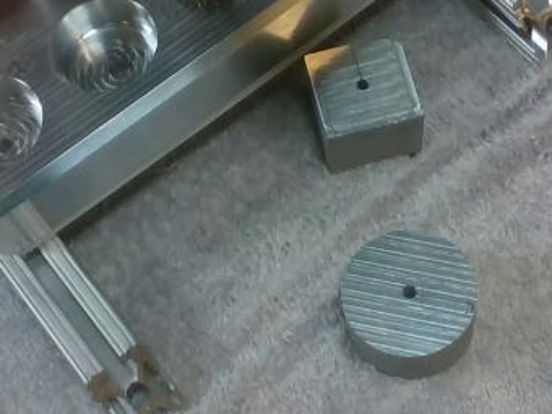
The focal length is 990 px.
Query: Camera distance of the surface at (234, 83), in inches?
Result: That's 15.5 in.
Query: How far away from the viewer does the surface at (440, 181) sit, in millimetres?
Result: It's roughly 400 mm from the lens.
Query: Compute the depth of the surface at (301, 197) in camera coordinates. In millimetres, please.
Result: The surface at (301, 197) sits about 406 mm away.
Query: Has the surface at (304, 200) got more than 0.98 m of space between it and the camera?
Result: no
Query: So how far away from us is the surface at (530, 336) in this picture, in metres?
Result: 0.369 m from the camera.
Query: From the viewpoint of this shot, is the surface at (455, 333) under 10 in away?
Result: no
